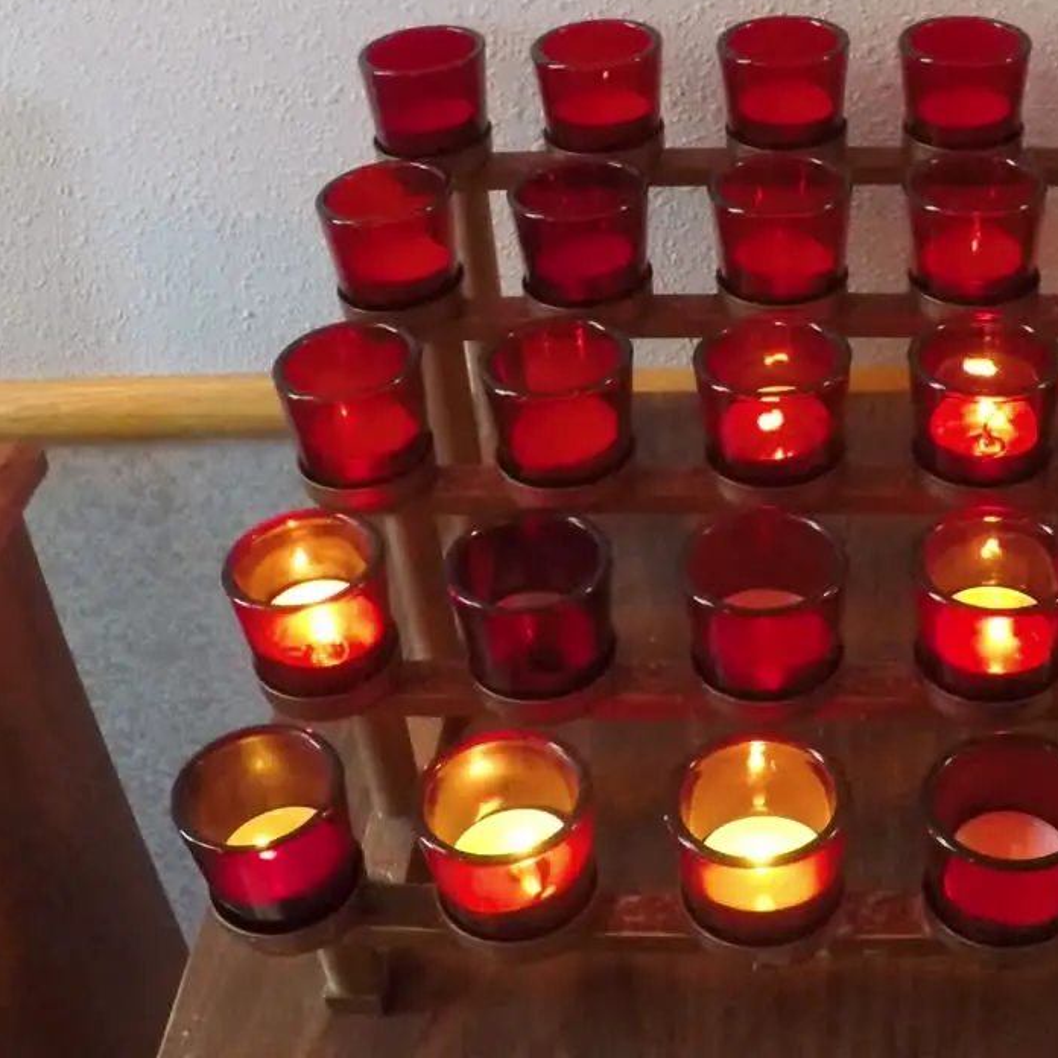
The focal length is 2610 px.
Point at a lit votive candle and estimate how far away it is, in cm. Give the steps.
Position in the image: (759, 841)
Edges: (751, 739), (768, 946)
Span in pixels = sqrt((768 - 751)**2 + (946 - 739)**2) = 208 px
Real span ~ 7.4 cm
Depth = focal length * real span / span in pixels = 2610 * 7.4 / 208 = 92.9 cm
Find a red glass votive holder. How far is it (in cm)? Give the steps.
Position in the image: (1010, 838)
Edges: (996, 946), (1020, 734)
Span in pixels = sqrt((1020 - 996)**2 + (946 - 734)**2) = 213 px
Real span ~ 7.6 cm
Depth = focal length * real span / span in pixels = 2610 * 7.6 / 213 = 93.1 cm
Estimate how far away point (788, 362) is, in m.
1.00
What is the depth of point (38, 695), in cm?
114.1
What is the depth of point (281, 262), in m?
1.21
